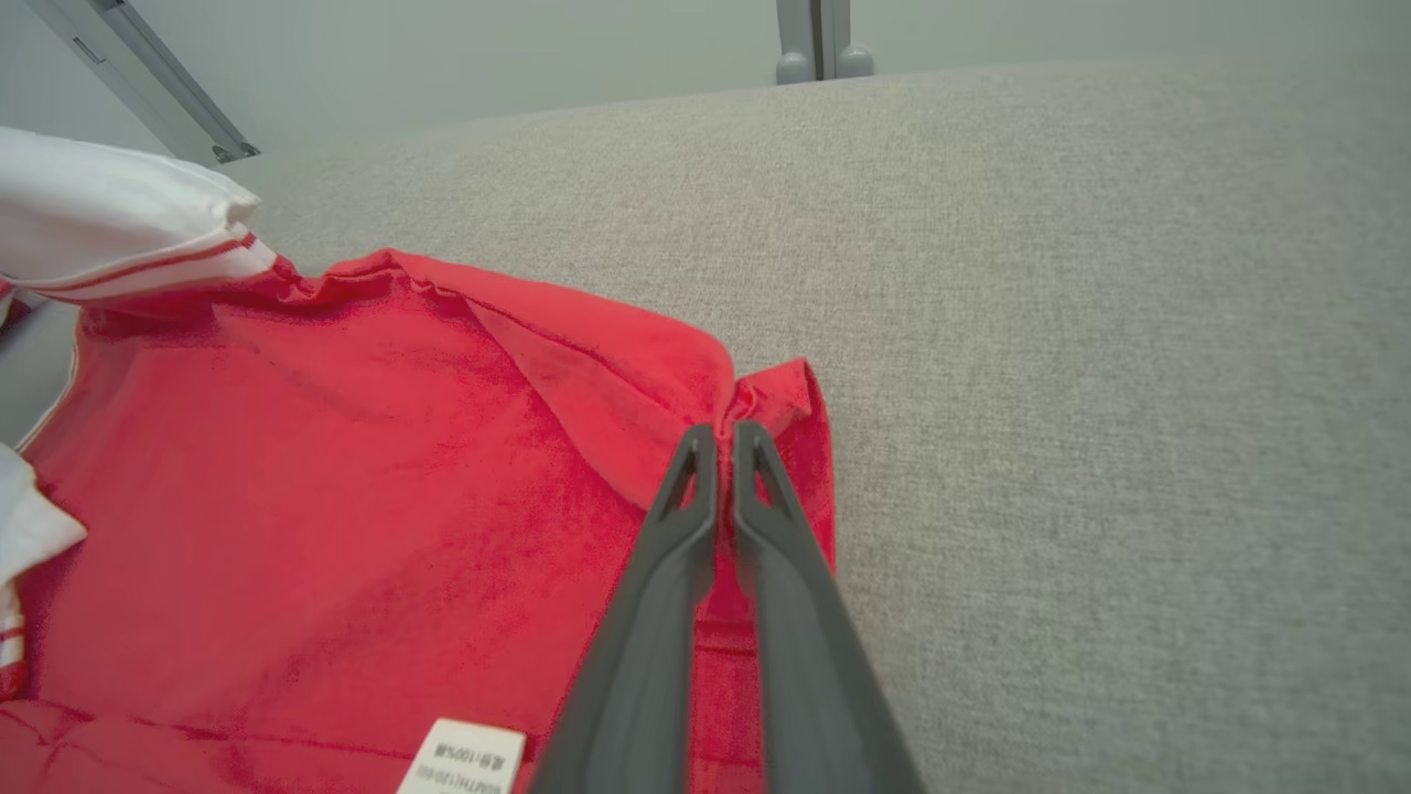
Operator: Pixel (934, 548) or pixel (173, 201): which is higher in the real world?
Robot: pixel (173, 201)
